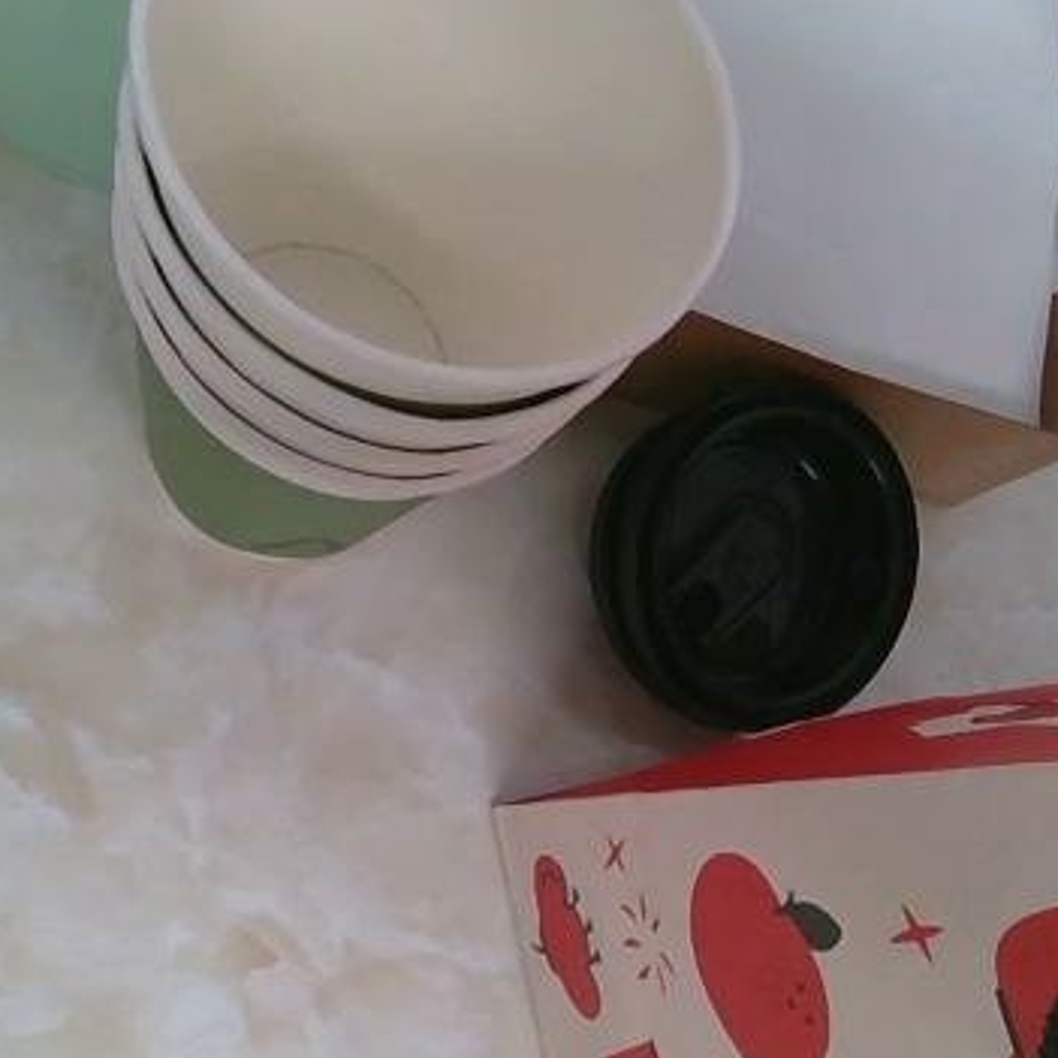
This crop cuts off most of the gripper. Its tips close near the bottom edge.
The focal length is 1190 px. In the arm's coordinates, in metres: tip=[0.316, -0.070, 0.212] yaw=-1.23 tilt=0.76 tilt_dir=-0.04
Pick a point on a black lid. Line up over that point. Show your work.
Black lid: pixel (752, 553)
Going straight down, the gripper lands at: (170, 946)
Gap right in the image ≈ 0.144 m
Gap up in the image ≈ 0.102 m
Image right, in the arm's axes = (cos(yaw), sin(yaw)) = (cos(-1.23), sin(-1.23)) = (0.334, -0.942)
Image up, in the arm's axes = (-sin(yaw), cos(yaw)) = (0.942, 0.334)
Move = gap right × image right + gap up × image up = 0.144 × (0.334, -0.942) + 0.102 × (0.942, 0.334) = (0.144, -0.102) m
New position = tip + move = (0.316, -0.070) + (0.144, -0.102) = (0.460, -0.172) m
Distance to move = √(0.144² + (-0.102)²) = 0.176 m
Lined up already (within 0.02 m)? 0.176 ≥ 0.02, so no
